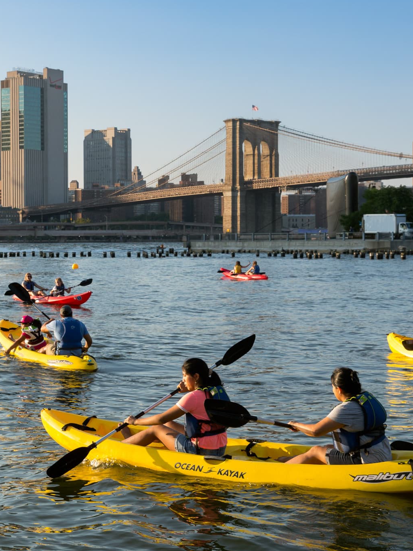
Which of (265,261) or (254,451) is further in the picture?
(265,261)

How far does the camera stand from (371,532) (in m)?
6.47

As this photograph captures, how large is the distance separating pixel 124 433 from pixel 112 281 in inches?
1348

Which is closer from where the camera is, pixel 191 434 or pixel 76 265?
pixel 191 434

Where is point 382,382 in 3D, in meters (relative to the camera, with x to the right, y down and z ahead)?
(3.00, 1.82, 12.72)

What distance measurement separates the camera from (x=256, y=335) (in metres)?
18.9

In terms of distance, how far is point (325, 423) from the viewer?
6.95 metres

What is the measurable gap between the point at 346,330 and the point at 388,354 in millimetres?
4211

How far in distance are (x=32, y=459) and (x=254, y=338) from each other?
3156 millimetres

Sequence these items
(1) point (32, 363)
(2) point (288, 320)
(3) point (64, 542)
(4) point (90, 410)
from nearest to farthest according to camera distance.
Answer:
(3) point (64, 542), (4) point (90, 410), (1) point (32, 363), (2) point (288, 320)

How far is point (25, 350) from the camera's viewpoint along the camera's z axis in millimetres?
14574

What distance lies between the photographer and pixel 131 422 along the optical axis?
26.0ft

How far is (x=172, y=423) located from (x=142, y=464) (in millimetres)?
547

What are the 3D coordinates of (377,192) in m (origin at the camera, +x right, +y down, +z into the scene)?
(18.07, -8.74, 78.85)

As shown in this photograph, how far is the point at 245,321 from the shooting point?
22.0 meters

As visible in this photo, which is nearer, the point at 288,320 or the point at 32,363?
the point at 32,363

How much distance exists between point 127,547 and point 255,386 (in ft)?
21.2

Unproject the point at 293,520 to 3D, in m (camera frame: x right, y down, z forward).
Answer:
(0.79, 2.22, 6.75)

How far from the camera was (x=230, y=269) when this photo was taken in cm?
5599

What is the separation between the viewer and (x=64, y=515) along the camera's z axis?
689cm

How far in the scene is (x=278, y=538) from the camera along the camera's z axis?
20.8 feet

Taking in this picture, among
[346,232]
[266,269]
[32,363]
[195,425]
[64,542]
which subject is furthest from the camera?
[346,232]

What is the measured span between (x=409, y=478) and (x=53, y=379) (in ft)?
24.4
